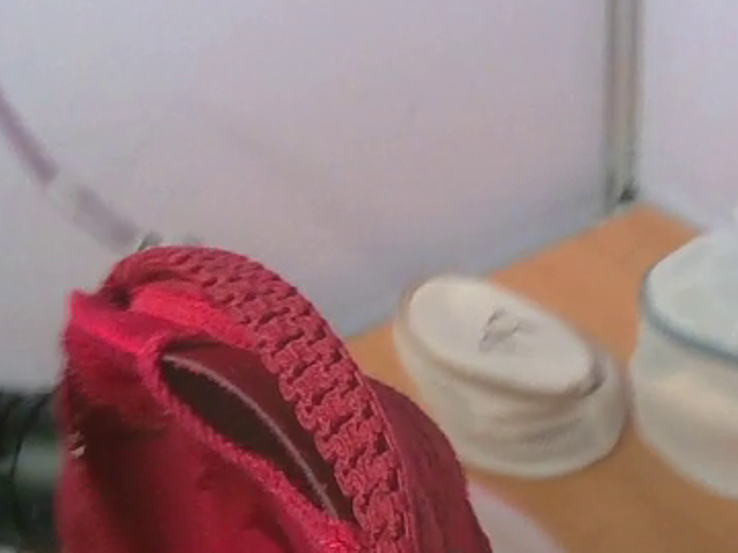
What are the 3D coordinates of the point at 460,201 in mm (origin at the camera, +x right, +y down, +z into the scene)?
(94, -76, 828)

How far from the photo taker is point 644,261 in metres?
0.79

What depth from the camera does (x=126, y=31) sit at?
60.8cm

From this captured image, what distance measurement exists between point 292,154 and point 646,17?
1.219 feet

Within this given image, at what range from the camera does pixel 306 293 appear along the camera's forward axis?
0.79 meters

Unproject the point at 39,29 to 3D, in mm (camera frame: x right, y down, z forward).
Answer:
(-232, -174, 581)

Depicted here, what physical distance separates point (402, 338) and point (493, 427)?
9.6 centimetres

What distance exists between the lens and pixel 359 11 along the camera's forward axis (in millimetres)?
685

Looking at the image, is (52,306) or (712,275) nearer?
(712,275)

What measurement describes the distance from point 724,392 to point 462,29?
1.303 feet

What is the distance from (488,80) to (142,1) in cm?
33.0

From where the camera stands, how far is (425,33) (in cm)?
72.4

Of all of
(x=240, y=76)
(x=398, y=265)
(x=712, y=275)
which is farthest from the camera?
(x=398, y=265)

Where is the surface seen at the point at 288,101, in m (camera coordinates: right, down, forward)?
(-0.068, -0.148, 0.693)

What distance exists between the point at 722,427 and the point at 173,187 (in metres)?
0.46

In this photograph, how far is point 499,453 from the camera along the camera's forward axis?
1.973 ft

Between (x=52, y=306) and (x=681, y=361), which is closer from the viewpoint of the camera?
(x=681, y=361)

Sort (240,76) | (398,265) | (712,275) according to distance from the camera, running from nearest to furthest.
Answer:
1. (712,275)
2. (240,76)
3. (398,265)

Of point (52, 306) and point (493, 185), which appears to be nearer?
point (52, 306)

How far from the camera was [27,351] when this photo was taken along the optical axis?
68.4 cm

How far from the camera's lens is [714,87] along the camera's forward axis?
0.74 m

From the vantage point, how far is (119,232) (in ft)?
2.21

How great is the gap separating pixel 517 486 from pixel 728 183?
15.38 inches
